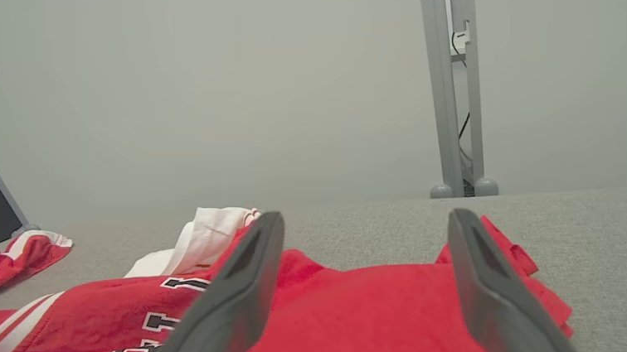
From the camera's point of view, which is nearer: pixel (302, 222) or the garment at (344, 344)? The garment at (344, 344)
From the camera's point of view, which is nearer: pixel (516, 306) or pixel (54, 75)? Pixel (516, 306)
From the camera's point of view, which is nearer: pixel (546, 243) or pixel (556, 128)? Pixel (546, 243)
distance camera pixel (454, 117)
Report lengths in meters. 0.639 m
